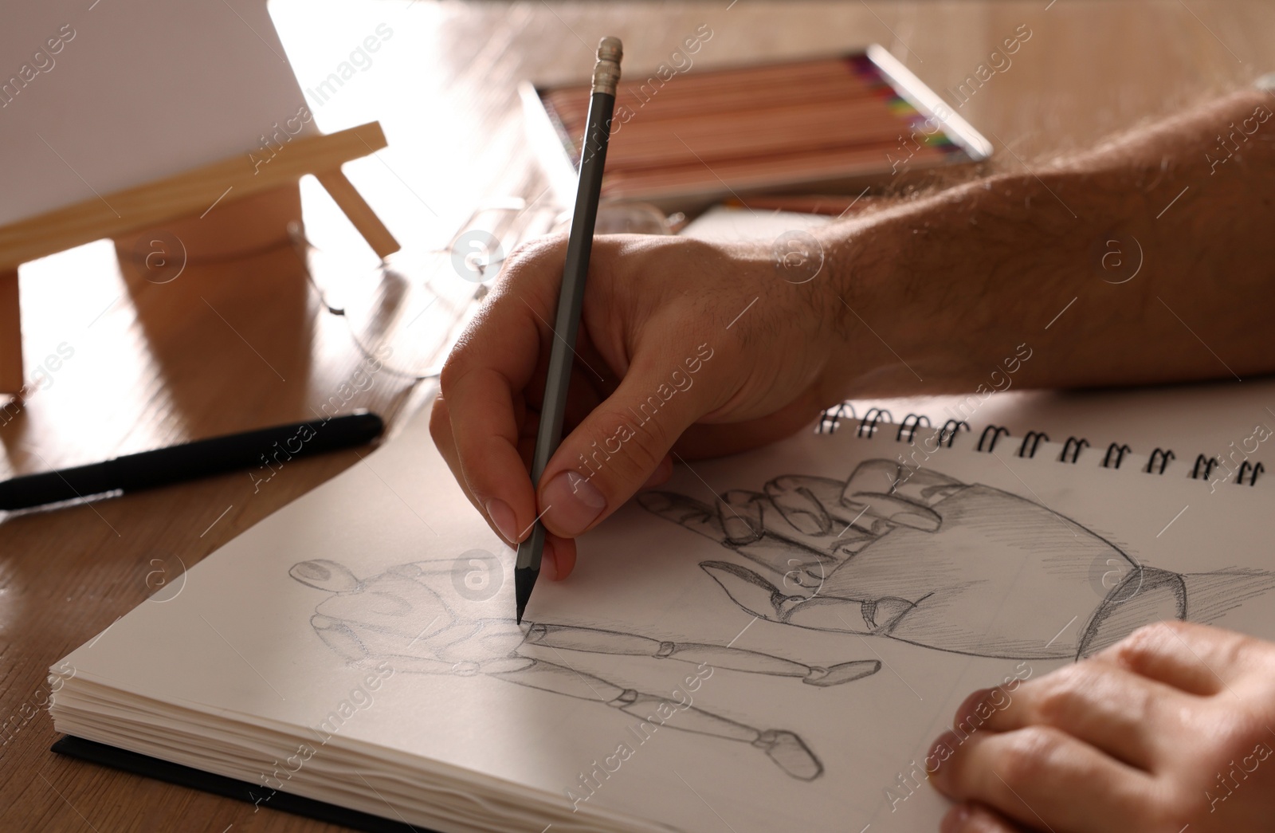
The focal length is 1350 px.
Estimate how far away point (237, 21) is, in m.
0.562
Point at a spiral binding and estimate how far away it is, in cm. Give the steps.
Position in the image: (1025, 444)
Edge pixels: (819, 418), (1262, 471)
Span in pixels = √((1262 - 819)² + (471 - 418)²) = 446 px
Actual span ≈ 15.0 cm
Depth = focal length × actual span / span in pixels = 1350 × 15.0 / 446 = 45.4 cm
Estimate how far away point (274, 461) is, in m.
0.474
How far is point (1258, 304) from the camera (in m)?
0.490
